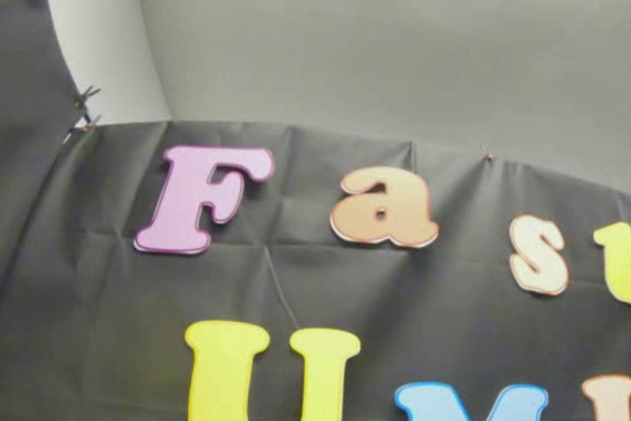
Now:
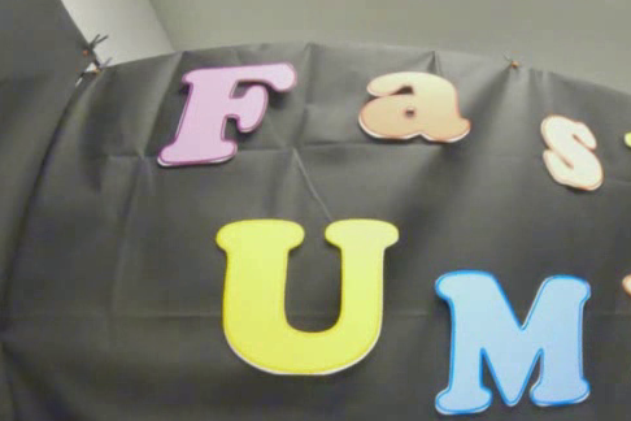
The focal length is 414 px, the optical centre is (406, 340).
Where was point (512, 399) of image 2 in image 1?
out of view
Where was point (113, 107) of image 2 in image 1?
[97, 174]
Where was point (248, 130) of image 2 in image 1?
[222, 222]
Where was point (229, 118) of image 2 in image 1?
[204, 206]
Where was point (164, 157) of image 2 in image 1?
[139, 241]
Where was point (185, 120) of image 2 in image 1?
[162, 202]
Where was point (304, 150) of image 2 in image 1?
[275, 248]
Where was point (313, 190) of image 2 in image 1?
[281, 293]
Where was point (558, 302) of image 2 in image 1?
[516, 410]
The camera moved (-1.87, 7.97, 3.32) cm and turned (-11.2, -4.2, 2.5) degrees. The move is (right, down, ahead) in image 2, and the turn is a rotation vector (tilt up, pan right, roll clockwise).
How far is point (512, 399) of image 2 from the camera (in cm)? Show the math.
Match in image 1: out of view, so can't triangulate
Depth by eye ≈ 83.5 cm
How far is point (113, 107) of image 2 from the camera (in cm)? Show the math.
Match in image 1: (97, 174)
Lens distortion: too large to triangulate
Depth by eye ≈ 67.1 cm
